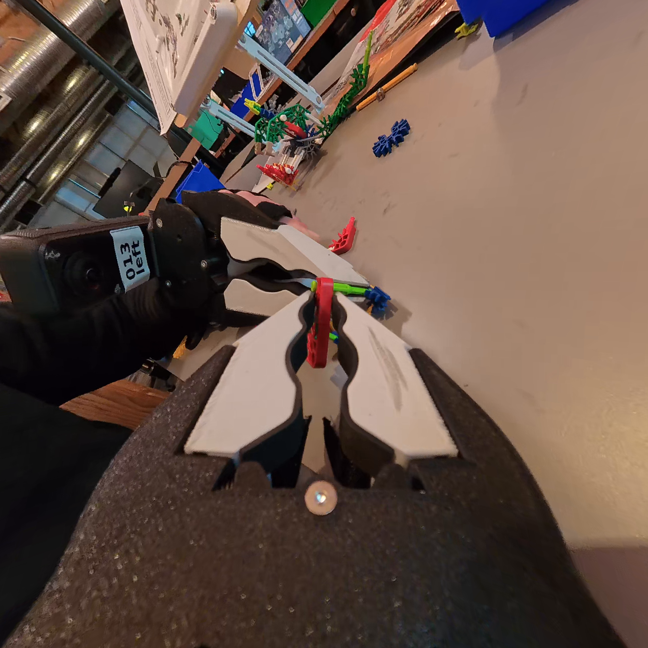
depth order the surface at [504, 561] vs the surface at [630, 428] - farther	surface at [630, 428]
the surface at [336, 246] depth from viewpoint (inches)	9
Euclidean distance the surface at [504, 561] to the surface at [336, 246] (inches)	9
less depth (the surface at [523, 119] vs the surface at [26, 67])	surface at [523, 119]
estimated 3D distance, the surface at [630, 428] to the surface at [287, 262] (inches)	6
